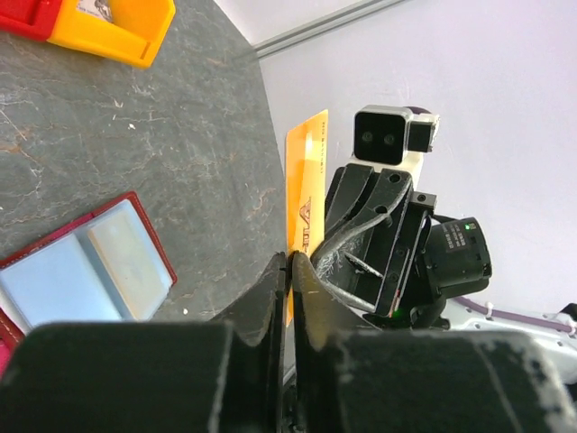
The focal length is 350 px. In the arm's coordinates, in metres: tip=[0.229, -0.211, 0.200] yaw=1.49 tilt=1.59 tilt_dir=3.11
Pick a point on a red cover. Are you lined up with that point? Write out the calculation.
Red cover: pixel (6, 333)
Where the gripper would land if lowered straight down: left of the image
Error right in the image ~ 0.006 m
Error up in the image ~ 0.005 m
Image right, in the arm's axes = (cos(yaw), sin(yaw)) = (cos(1.49), sin(1.49)) = (0.081, 0.997)
Image up, in the arm's axes = (-sin(yaw), cos(yaw)) = (-0.997, 0.081)
Move = error right * image right + error up * image up = 0.006 * (0.081, 0.997) + 0.005 * (-0.997, 0.081) = (-0.004, 0.006) m
New position = tip + move = (0.229, -0.211) + (-0.004, 0.006) = (0.225, -0.205) m
Length of the move = sqrt((-0.004)**2 + 0.006**2) = 0.007 m
Lined up (within 0.02 m)? 0.007 < 0.02, so yes
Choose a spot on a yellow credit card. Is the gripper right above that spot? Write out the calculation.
Yellow credit card: pixel (305, 153)
Where the gripper would land if lowered straight down: left of the image
Error right in the image ~ -0.029 m, after correcting for the viewing angle (in raw pixels, the point is right of the landing spot)
Error up in the image ~ 0.032 m
Image right, in the arm's axes = (cos(yaw), sin(yaw)) = (cos(1.49), sin(1.49)) = (0.081, 0.997)
Image up, in the arm's axes = (-sin(yaw), cos(yaw)) = (-0.997, 0.081)
Move = error right * image right + error up * image up = -0.029 * (0.081, 0.997) + 0.032 * (-0.997, 0.081) = (-0.034, -0.026) m
New position = tip + move = (0.229, -0.211) + (-0.034, -0.026) = (0.195, -0.237) m
Length of the move = sqrt((-0.034)**2 + (-0.026)**2) = 0.043 m
Lined up (within 0.02 m)? 0.043 >= 0.02, so no
